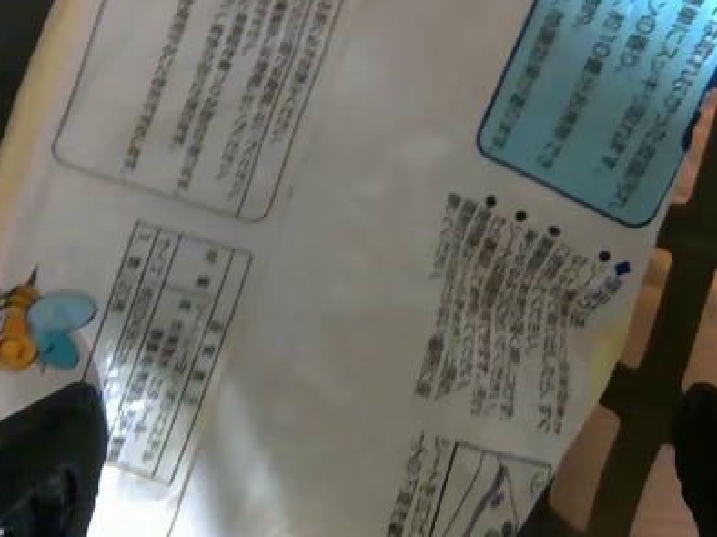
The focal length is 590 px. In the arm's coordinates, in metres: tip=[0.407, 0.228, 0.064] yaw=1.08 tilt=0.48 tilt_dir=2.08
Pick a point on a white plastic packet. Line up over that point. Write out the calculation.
White plastic packet: at (310, 239)
Where the gripper would land: (352, 381)
Offset right in the image ~ -0.008 m
Offset up in the image ~ 0.028 m
Image right, in the arm's axes = (cos(yaw), sin(yaw)) = (cos(1.08), sin(1.08)) = (0.471, 0.882)
Image up, in the arm's axes = (-sin(yaw), cos(yaw)) = (-0.882, 0.471)
Move = offset right * image right + offset up * image up = -0.008 * (0.471, 0.882) + 0.028 * (-0.882, 0.471) = (-0.028, 0.006) m
New position = tip + move = (0.407, 0.228) + (-0.028, 0.006) = (0.379, 0.234) m
Distance to move = sqrt((-0.028)**2 + 0.006**2) = 0.029 m
Already lined up (within 0.02 m)? 0.029 >= 0.02, so no
